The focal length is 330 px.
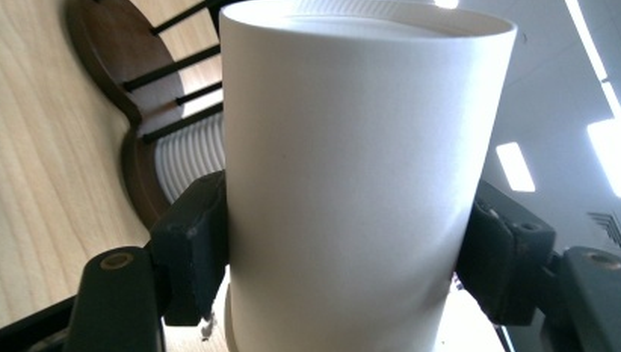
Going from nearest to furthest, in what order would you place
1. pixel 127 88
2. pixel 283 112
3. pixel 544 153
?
pixel 283 112 → pixel 127 88 → pixel 544 153

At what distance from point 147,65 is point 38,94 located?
97 mm

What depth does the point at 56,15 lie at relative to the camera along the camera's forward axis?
0.197m

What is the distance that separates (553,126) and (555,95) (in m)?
0.277

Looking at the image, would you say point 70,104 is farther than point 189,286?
Yes

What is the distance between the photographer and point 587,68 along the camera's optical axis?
2775 millimetres

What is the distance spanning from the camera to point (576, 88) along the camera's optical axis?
2.855 m

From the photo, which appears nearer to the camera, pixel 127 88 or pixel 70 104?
pixel 70 104

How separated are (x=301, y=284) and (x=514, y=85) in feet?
12.370

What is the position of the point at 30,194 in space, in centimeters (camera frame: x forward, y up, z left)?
(14.4, -0.8, 12.4)

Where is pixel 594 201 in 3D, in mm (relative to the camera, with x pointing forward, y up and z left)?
(2990, -235, -2595)

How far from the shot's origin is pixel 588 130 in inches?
113.36

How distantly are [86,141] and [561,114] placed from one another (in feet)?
12.222

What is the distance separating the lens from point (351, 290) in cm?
6.4

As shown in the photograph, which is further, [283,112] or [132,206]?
[132,206]

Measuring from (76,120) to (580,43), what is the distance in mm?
3693

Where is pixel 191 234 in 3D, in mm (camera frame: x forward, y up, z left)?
(66, -12, 24)

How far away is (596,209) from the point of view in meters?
3.000

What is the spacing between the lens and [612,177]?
2863mm

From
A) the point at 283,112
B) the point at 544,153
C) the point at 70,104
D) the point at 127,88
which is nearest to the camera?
the point at 283,112

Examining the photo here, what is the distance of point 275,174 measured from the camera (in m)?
0.059

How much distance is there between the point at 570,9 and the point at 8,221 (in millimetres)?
3771

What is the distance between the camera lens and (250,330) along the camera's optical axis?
0.082 meters
